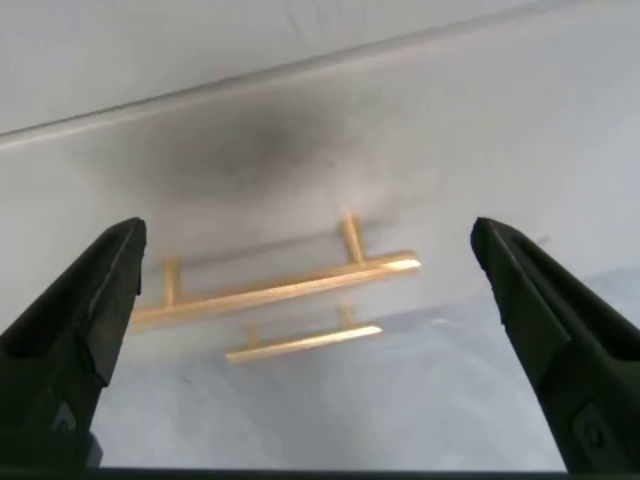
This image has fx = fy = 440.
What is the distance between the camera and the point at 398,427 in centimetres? About 61.8cm from the camera.
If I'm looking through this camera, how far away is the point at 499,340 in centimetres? The point at 499,340 sits about 64.5cm away.
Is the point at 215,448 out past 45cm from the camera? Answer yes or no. yes
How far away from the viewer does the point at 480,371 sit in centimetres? Roughly 63.6cm from the viewpoint.
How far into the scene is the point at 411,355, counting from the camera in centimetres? 64.8cm or so.
